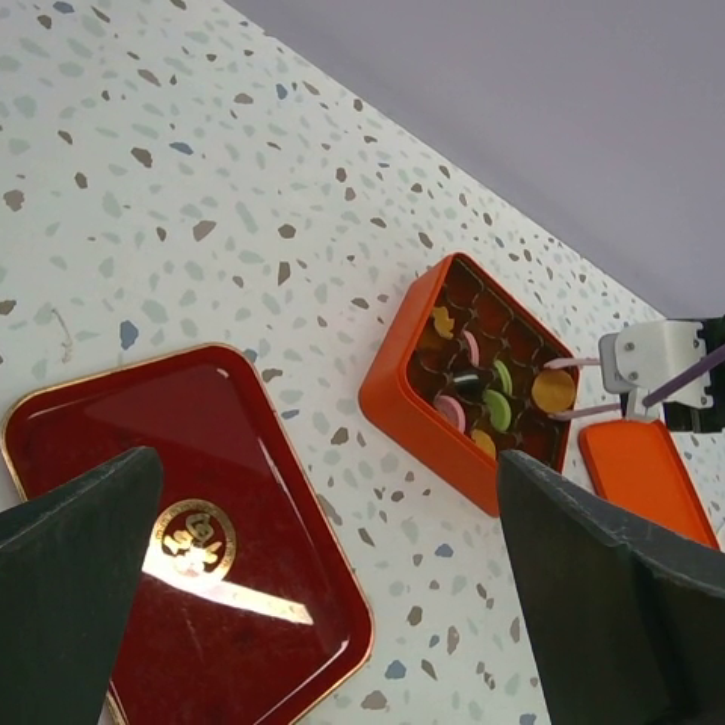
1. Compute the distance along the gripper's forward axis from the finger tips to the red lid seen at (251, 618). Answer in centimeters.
4.8
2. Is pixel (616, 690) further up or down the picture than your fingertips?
down
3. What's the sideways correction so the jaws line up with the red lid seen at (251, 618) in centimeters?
left 6.0
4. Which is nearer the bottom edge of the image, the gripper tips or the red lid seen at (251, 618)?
the red lid seen at (251, 618)
